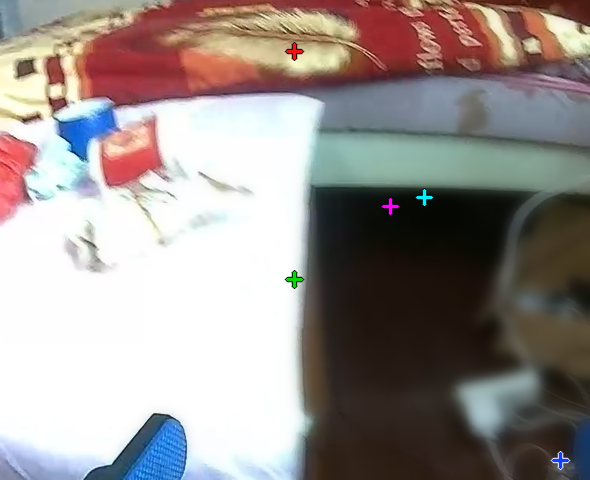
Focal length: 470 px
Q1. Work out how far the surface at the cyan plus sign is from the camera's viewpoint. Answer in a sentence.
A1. By my estimate, the surface at the cyan plus sign is 1201 mm from the camera.

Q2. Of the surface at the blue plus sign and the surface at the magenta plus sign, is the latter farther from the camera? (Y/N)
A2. Y

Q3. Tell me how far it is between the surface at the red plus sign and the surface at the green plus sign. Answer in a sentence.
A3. Taking depth into account, the surface at the red plus sign and the surface at the green plus sign are 475 mm apart.

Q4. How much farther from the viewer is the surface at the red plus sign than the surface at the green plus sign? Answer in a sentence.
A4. Subtracting the depth of the surface at the green plus sign from that of the surface at the red plus sign gives 371 mm.

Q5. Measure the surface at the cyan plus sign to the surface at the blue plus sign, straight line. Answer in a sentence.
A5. The Euclidean distance from the surface at the cyan plus sign to the surface at the blue plus sign measures 781 mm.

